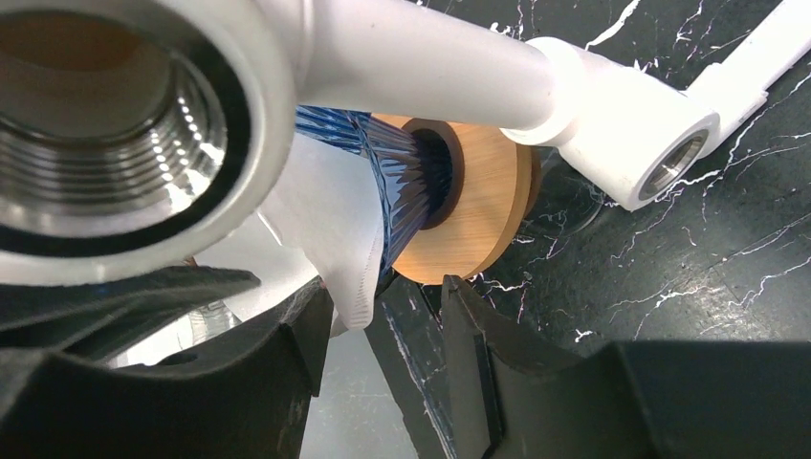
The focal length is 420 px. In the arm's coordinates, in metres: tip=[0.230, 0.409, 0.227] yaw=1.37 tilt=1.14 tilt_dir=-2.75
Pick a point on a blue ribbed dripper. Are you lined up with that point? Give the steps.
Blue ribbed dripper: pixel (409, 158)
Where the gripper would land if it went straight down: (626, 255)
Gap right in the image ≈ -0.019 m
Gap up in the image ≈ 0.050 m
Image right, in the arm's axes = (cos(yaw), sin(yaw)) = (cos(1.37), sin(1.37)) = (0.199, 0.980)
Image up, in the arm's axes = (-sin(yaw), cos(yaw)) = (-0.980, 0.199)
Move = gap right · image right + gap up · image up = -0.019 · (0.199, 0.980) + 0.050 · (-0.980, 0.199) = (-0.053, -0.009) m
Target = tip + move = (0.230, 0.409) + (-0.053, -0.009) = (0.177, 0.400) m
Length of the move = √((-0.053)² + (-0.009)²) = 0.054 m
Lined up (within 0.02 m)? 0.054 ≥ 0.02, so no
